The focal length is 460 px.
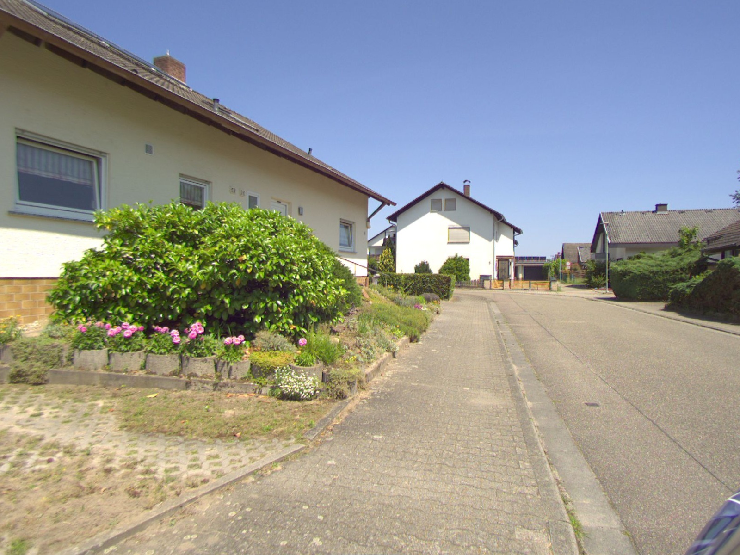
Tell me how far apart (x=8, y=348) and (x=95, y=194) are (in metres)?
3.34

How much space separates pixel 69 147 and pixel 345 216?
1017 centimetres

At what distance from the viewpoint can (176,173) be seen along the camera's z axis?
907cm

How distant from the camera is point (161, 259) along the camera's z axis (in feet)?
18.6

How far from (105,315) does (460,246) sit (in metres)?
38.5

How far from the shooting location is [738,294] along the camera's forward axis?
14.5 m

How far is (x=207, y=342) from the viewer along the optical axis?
5.24 meters

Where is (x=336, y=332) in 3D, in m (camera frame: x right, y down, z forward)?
(-0.51, 0.83, 7.20)

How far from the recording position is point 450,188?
42.6 m

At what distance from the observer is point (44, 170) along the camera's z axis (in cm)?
704

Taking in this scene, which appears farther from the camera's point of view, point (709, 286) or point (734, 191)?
point (734, 191)

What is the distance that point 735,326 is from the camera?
41.6ft

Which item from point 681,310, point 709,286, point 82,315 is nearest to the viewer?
point 82,315

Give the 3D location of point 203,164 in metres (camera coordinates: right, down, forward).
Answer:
(-3.55, -2.32, 9.79)

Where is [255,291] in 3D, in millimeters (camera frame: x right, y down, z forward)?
(-1392, 158, 5617)

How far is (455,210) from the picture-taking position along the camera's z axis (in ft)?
139

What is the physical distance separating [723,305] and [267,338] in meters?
16.7

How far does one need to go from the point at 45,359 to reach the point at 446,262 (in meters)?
37.1

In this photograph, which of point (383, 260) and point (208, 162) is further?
point (383, 260)

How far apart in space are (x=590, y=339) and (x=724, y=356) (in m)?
2.57

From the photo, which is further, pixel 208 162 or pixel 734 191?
pixel 734 191

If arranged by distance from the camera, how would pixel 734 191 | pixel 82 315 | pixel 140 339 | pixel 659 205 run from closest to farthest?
pixel 140 339 → pixel 82 315 → pixel 659 205 → pixel 734 191

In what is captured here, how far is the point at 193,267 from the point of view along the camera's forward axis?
5.48 meters
